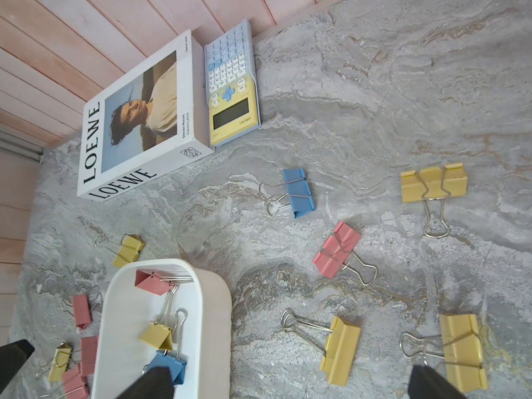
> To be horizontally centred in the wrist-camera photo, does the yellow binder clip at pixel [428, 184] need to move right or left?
Left
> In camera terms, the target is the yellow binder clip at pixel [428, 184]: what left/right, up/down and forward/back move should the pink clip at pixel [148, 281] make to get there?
Right by 299 millimeters / up by 97 millimeters / back by 97 millimeters
